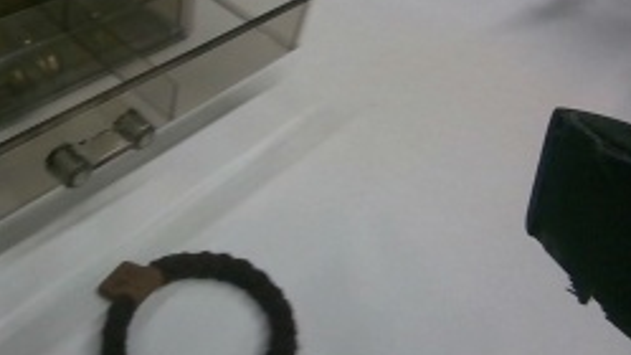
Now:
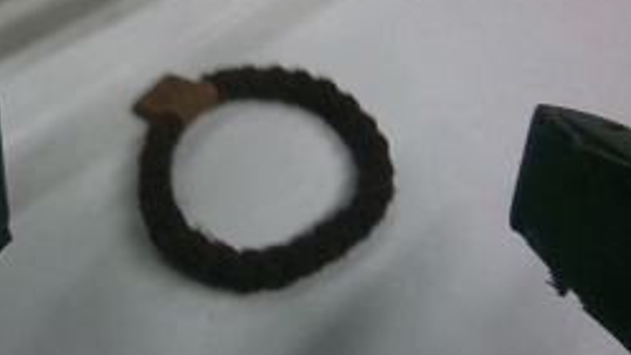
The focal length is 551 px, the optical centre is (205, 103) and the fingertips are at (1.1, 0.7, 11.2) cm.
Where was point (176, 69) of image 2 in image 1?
[130, 257]
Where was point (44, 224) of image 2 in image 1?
out of view
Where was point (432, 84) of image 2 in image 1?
[329, 257]
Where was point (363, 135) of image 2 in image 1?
[272, 303]
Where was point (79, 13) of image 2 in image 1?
[57, 215]
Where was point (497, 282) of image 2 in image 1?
out of view
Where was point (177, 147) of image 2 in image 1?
[131, 322]
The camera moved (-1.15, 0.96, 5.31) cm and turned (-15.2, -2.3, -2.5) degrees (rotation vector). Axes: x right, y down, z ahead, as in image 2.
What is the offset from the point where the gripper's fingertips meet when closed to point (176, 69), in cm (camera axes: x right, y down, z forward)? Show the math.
Same point in image 1: (130, 257)
Lens distortion: small
Corrected for the turn = (130, 257) rotated by (15.2, 2.3, 2.5) degrees = (152, 104)
Shift in y = 104 − 69 = 35 px
Pixels from centre = 104 − 103 = 1 px
Depth = (focal length × move down − pixels from centre × move ahead) / shift = (551 × 0.96 − 1 × 5.31) / 35 = (528.96 − 5.31) / 35 = 523.65 / 35 = 15.0 cm
Right of the camera = (x − centre x) × depth / focal length = (176 − 205) × 15.0 / 551 = -0.8 cm
Down from the camera = (y − centre y) × depth / focal length = (69 − 103) × 15.0 / 551 = -0.9 cm
Offset = (right, down, depth) − fingertips = (-0.8, -0.9, 15.0) − (1.1, 0.7, 11.2) = (-1.9, -1.6, 3.8) cm
Would closing now pinch that exact spot? no
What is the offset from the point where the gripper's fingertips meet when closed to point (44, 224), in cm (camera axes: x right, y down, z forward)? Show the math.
Same point in image 1: out of view, so can't triangulate
Depth ≈ 12.1 cm
Right of the camera = (x − centre x) × depth / focal length = (44 − 205) × 12.1 / 551 = -3.5 cm
Down from the camera = (y − centre y) × depth / focal length = (224 − 103) × 12.1 / 551 = 2.7 cm
Offset = (right, down, depth) − fingertips = (-3.5, 2.7, 12.1) − (1.1, 0.7, 11.2) = (-4.6, 2.0, 0.9) cm
Would closing now pinch that exact spot? no
